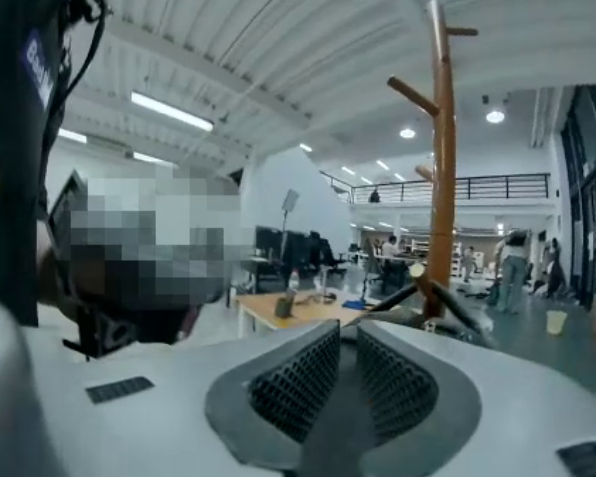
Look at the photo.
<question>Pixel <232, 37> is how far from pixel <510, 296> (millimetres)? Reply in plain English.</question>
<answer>Going straight from pixel <510, 296> to pixel <232, 37> covers 4692mm.</answer>
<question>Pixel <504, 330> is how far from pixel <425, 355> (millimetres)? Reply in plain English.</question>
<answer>Going straight from pixel <425, 355> to pixel <504, 330> covers 2977mm.</answer>
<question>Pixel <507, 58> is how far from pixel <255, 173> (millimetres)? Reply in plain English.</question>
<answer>Going straight from pixel <255, 173> to pixel <507, 58> covers 4083mm.</answer>
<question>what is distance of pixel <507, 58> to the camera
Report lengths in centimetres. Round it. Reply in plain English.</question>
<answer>The z-distance from the camera to pixel <507, 58> is 81cm.</answer>
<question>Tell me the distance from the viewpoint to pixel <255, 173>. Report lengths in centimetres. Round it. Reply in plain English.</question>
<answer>From the lens, pixel <255, 173> is about 412cm away.</answer>
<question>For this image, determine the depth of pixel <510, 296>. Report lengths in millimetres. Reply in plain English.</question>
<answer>The z-distance from the camera to pixel <510, 296> is 2117mm.</answer>
